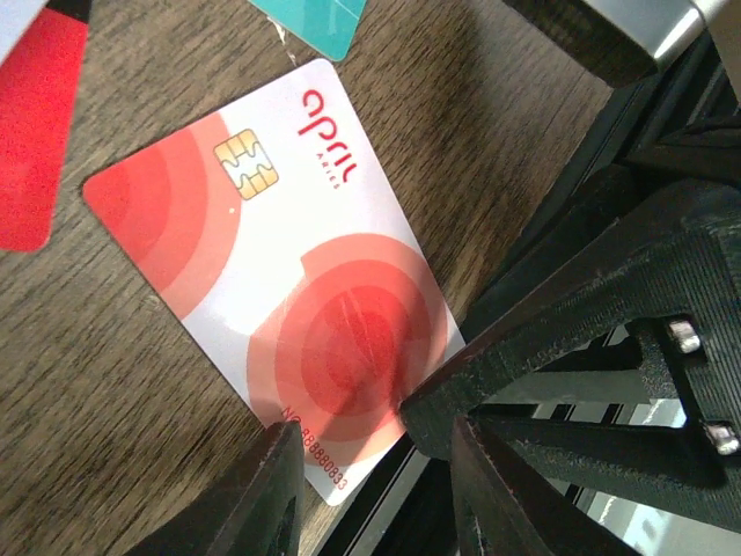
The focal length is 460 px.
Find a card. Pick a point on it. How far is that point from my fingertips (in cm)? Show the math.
Where the fingertips would meet: pixel (378, 447), depth ~ 9.5 cm
Card: pixel (261, 219), depth ~ 8.9 cm
Forward = object depth - fingertip depth = 8.9 - 9.5 = -0.6 cm
Right of the fingertips ~ -2.3 cm
Down from the fingertips ~ -4.7 cm
Total distance = sqrt(forward**2 + right**2 + down**2) = sqrt((-0.6)**2 + (-2.3)**2 + (-4.7)**2) = 5.3 cm
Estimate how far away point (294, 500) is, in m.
0.092
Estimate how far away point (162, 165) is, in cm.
7.8
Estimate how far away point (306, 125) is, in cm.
9.3
